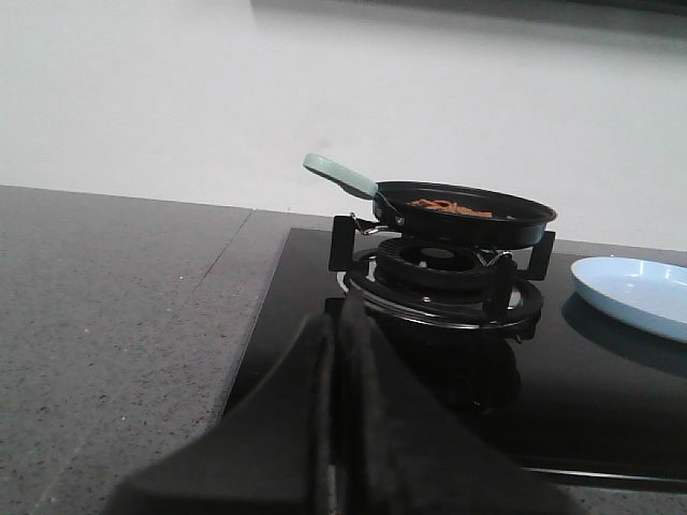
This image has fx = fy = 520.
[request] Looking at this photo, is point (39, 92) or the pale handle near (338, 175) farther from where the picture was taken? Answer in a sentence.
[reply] Of point (39, 92) and the pale handle near (338, 175), the one with the larger depth is point (39, 92).
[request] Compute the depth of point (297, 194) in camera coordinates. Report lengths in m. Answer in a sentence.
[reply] Along the camera's viewing axis, point (297, 194) is 0.74 meters out.
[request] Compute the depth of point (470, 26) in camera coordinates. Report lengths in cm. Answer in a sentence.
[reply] Measured from the camera, point (470, 26) is 68 centimeters away.
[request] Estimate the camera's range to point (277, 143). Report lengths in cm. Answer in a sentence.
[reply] The z-distance from the camera to point (277, 143) is 72 centimeters.
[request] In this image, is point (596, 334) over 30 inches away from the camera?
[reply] no
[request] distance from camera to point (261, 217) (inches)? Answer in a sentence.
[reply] From where the picture was taken, point (261, 217) is about 28 inches away.
